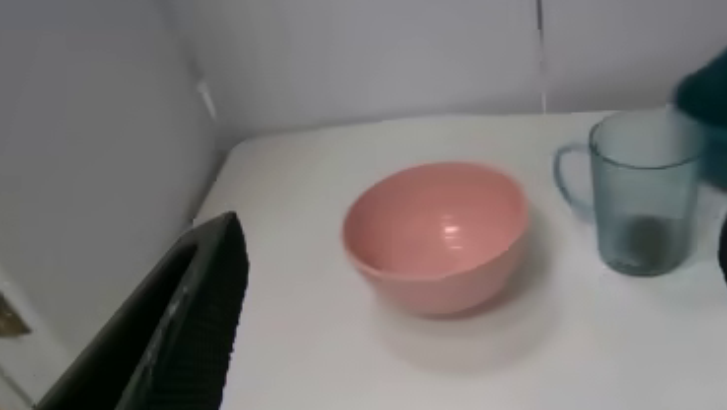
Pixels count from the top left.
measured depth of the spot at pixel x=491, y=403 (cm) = 41.8
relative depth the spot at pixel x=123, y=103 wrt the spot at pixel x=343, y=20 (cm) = -10.7
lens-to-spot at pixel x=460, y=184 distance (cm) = 55.0
